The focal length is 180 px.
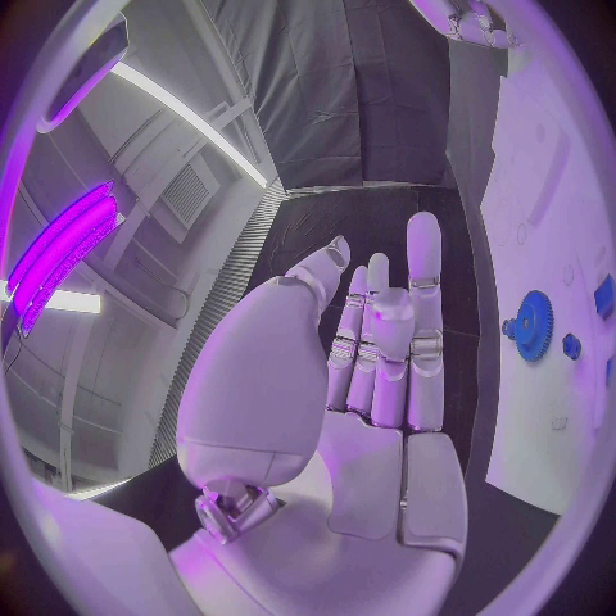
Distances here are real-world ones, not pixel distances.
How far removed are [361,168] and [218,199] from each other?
1.43m

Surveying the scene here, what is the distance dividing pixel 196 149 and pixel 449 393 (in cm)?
239.4

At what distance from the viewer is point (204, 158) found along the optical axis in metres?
1.35

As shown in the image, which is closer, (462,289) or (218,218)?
(462,289)

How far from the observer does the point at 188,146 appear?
1101 millimetres

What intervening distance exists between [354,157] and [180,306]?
1.71m

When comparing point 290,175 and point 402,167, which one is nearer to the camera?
point 402,167

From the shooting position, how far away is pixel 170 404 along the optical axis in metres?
1.09

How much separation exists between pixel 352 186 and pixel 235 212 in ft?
4.08

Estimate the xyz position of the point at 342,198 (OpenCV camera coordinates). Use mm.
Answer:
(230, -678, 1206)

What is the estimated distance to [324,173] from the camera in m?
1.13

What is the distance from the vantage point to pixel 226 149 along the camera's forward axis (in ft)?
3.77

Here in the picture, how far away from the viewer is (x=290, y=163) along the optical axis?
43.25 inches

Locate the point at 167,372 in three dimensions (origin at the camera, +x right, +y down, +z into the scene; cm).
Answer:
(-124.8, 44.0, 115.3)

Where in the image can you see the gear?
[533, 325]

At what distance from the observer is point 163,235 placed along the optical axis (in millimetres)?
1154

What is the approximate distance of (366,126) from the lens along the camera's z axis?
0.76 metres

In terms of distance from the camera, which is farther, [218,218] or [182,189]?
[218,218]
